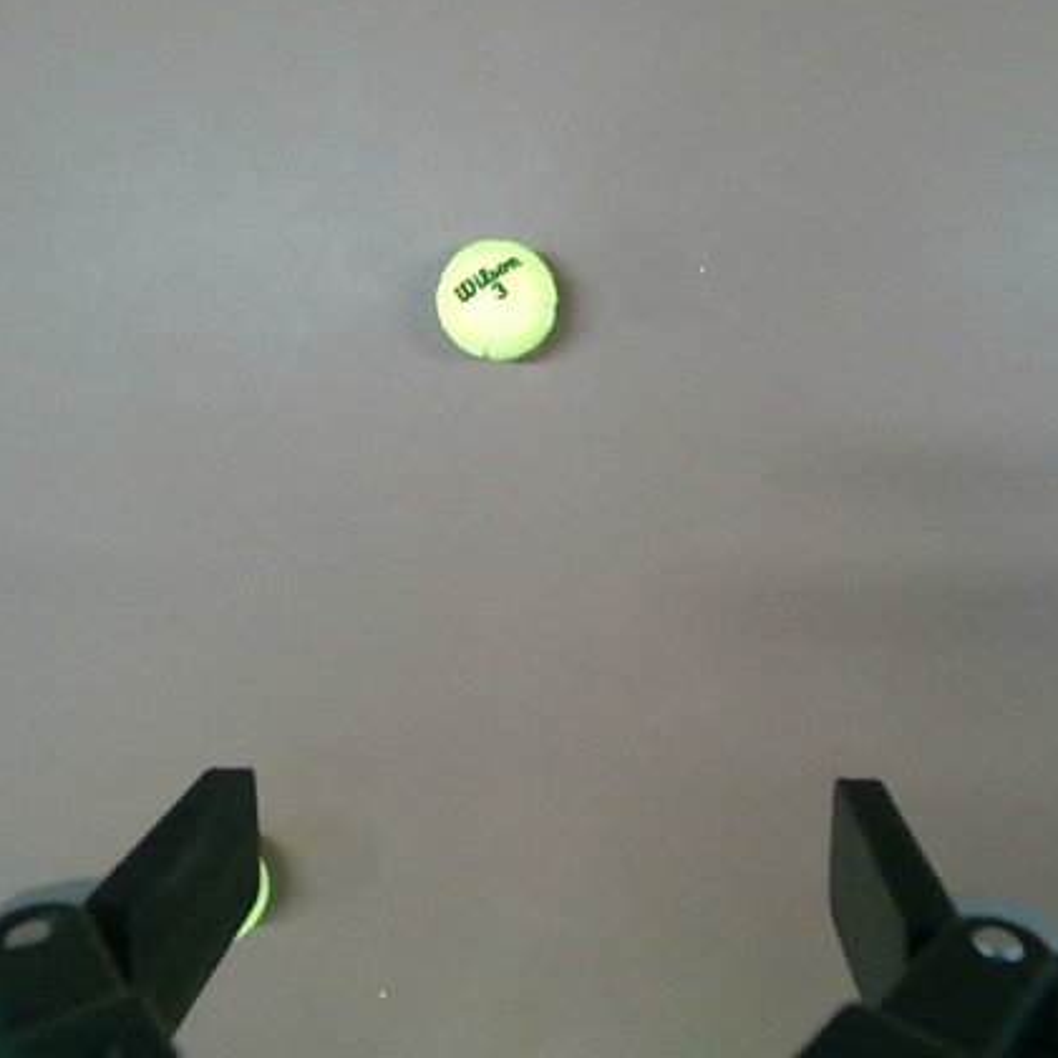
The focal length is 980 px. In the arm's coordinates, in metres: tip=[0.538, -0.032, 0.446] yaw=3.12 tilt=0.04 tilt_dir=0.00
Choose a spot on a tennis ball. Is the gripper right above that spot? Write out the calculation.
Tennis ball: pixel (494, 290)
Going straight down, the gripper lands at: (622, 499)
Gap right in the image ≈ -0.067 m
Gap up in the image ≈ 0.125 m
Image right, in the arm's axes = (cos(yaw), sin(yaw)) = (cos(3.12), sin(3.12)) = (-1.000, 0.022)
Image up, in the arm's axes = (-sin(yaw), cos(yaw)) = (-0.022, -1.000)
Move = gap right * image right + gap up * image up = -0.067 * (-1.000, 0.022) + 0.125 * (-0.022, -1.000) = (0.064, -0.126) m
Target = tip + move = (0.538, -0.032) + (0.064, -0.126) = (0.602, -0.158) m
Length of the move = sqrt(0.064^2 + (-0.126)^2) = 0.141 m
Lined up (within 0.02 m)? 0.141 >= 0.02, so no
